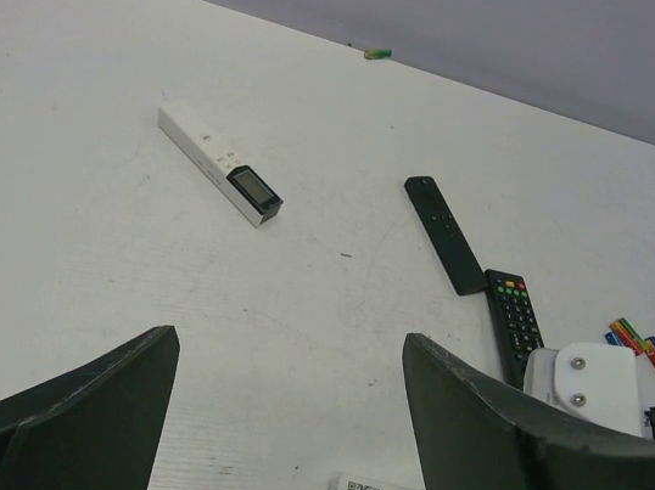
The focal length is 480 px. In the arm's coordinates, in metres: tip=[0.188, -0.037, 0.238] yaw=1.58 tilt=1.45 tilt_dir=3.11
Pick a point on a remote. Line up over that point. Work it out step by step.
Remote: at (443, 231)
Spot straight below the gripper: (192, 471)
Error right in the picture ≈ 0.231 m
Error up in the picture ≈ 0.262 m
Picture right, in the arm's axes = (cos(yaw), sin(yaw)) = (cos(1.58), sin(1.58)) = (-0.009, 1.000)
Picture up, in the arm's axes = (-sin(yaw), cos(yaw)) = (-1.000, -0.009)
Move = error right × picture right + error up × picture up = 0.231 × (-0.009, 1.000) + 0.262 × (-1.000, -0.009) = (-0.264, 0.229) m
Goal = tip + move = (0.188, -0.037) + (-0.264, 0.229) = (-0.076, 0.192) m
Length of the move = √((-0.264)² + 0.229²) = 0.349 m
Lined up before moving (within 0.02 m)? 0.349 ≥ 0.02, so no
